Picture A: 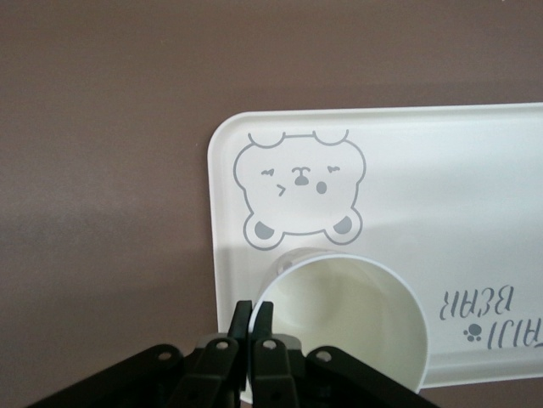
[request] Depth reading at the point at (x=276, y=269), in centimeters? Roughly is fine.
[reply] 22 cm.
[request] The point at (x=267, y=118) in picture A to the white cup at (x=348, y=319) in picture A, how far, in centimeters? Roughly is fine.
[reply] 15 cm.
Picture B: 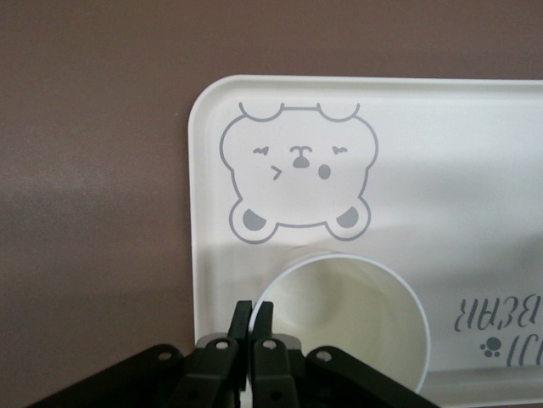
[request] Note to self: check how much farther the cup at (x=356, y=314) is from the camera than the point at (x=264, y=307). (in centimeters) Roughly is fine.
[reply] 5 cm.
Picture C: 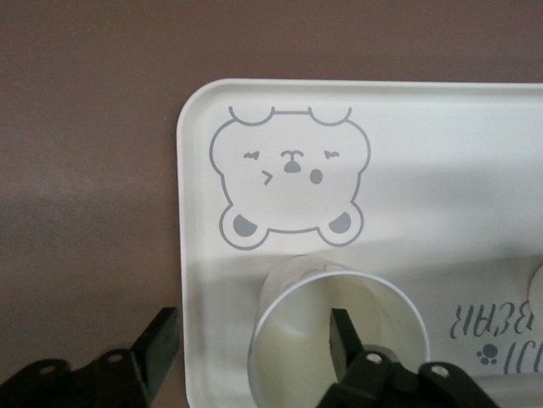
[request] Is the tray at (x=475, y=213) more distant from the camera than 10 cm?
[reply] Yes.
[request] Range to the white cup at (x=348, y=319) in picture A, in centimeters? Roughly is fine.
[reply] 21 cm.
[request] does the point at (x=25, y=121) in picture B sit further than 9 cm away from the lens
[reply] Yes.
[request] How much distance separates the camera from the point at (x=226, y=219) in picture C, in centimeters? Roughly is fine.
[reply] 21 cm.
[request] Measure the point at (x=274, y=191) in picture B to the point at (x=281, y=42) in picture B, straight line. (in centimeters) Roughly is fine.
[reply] 10 cm.
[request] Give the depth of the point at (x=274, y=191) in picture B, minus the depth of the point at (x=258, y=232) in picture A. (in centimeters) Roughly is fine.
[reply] -4 cm.
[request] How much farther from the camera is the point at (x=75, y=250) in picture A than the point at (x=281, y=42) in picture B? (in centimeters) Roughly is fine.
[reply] 4 cm.
